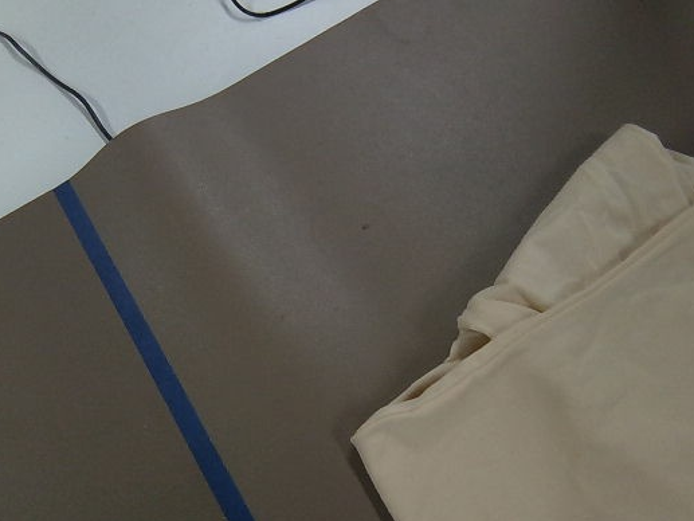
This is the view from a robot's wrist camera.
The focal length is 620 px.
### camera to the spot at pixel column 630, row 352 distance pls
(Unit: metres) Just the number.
0.278

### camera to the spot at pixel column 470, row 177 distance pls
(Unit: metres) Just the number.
0.318

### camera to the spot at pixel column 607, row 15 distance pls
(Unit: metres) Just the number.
0.353

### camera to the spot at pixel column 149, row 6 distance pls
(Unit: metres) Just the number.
0.505

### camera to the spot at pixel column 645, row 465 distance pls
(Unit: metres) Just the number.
0.259

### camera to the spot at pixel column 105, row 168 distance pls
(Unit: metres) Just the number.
0.332

